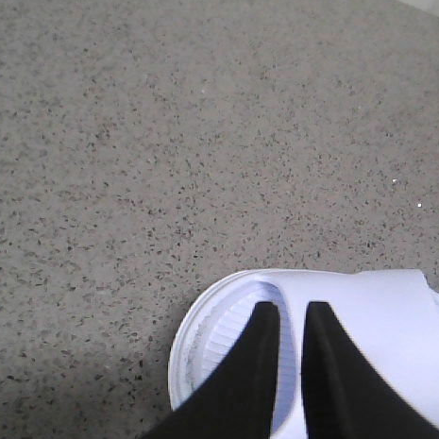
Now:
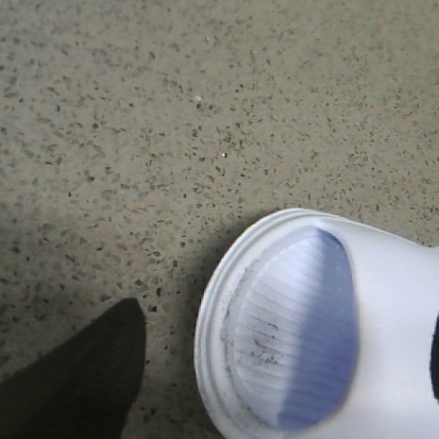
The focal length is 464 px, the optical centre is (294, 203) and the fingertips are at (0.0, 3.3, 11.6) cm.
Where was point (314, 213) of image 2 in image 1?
[257, 271]
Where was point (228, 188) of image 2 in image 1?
[185, 269]
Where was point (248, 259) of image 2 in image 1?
[200, 317]
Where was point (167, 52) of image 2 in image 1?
[118, 178]
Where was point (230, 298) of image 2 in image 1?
[189, 350]
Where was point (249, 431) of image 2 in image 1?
out of view
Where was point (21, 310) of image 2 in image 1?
[34, 400]
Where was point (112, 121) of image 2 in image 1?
[82, 241]
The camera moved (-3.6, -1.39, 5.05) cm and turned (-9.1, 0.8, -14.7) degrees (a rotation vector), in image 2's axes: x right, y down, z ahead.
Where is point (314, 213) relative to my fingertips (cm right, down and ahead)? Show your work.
In image 1: (257, 271)
Lens distortion: small
With the camera's turn undone = (257, 271) rotated by (9.1, -0.8, 14.7) degrees = (244, 185)
Disparity in x = 244 − 314 = -70 px
Pixels from centre = 244 − 294 = -50 px
Depth = (focal length × move right − pixels from centre × move ahead) ÷ disparity = (464 × (-3.6) − (-50) × 5.05) ÷ (-70) = (-1670.4 − (-252.5)) ÷ (-70) = -1417.9 ÷ (-70) = 20.3 cm
Right of the camera = (x − centre x) × depth ÷ focal length = (314 − 294) × 20.3 ÷ 464 = 0.9 cm
Down from the camera = (y − centre y) × depth ÷ focal length = (213 − 203) × 20.3 ÷ 464 = 0.4 cm
From the fingertips = (right, down, depth) − fingertips = (0.9, 0.4, 20.3) − (0.0, 3.3, 11.6) = (0.9, -2.9, 8.7) cm
Is that point where the fingertips would close? no
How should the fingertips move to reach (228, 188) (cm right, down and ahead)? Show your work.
In image 1: (185, 269)
Lens distortion: small
With the camera's turn undone = (185, 269) rotated by (9.1, -0.8, 14.7) degrees = (175, 165)
Disparity in x = 175 − 228 = -53 px
Pixels from centre = 175 − 294 = -119 px
Depth = (focal length × move right − pixels from centre × move ahead) ÷ disparity = (464 × (-3.6) − (-119) × 5.05) ÷ (-53) = (-1670.4 − (-600.95)) ÷ (-53) = -1069.45 ÷ (-53) = 20.2 cm
Right of the camera = (x − centre x) × depth ÷ focal length = (228 − 294) × 20.2 ÷ 464 = -2.9 cm
Down from the camera = (y − centre y) × depth ÷ focal length = (188 − 203) × 20.2 ÷ 464 = -0.7 cm
From the fingertips = (right, down, depth) − fingertips = (-2.9, -0.7, 20.2) − (0.0, 3.3, 11.6) = (-2.9, -4.0, 8.6) cm
Is that point where the fingertips would close? no
